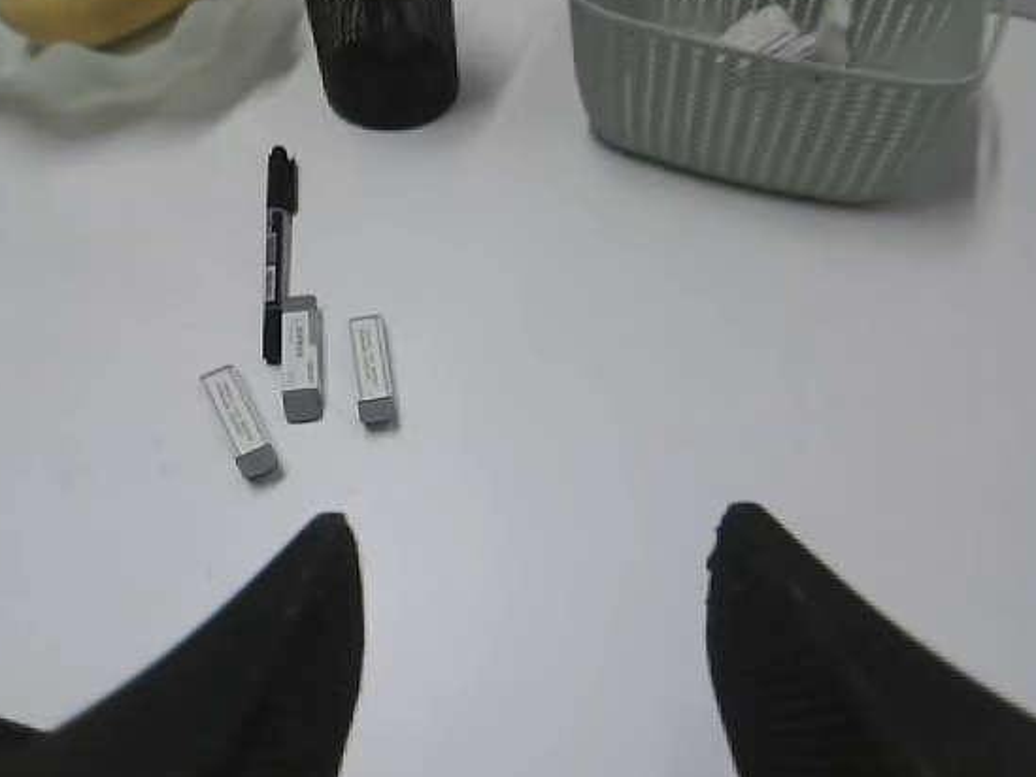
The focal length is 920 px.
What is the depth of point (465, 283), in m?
0.444
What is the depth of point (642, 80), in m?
0.447
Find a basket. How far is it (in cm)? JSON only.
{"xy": [778, 104], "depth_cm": 43.2}
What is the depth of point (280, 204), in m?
0.459
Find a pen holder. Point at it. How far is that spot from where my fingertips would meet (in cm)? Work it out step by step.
Where the fingertips would meet: at (538, 583), depth ≈ 12.1 cm
Pen holder: at (384, 49), depth ≈ 46.9 cm
Forward = object depth − fingertip depth = 46.9 − 12.1 = 34.8 cm
Right of the fingertips ≈ -8.1 cm
Down from the fingertips ≈ -19.7 cm
Total distance = √(forward² + right² + down²) = √(34.8² + (-8.1)² + (-19.7)²) = 40.8 cm
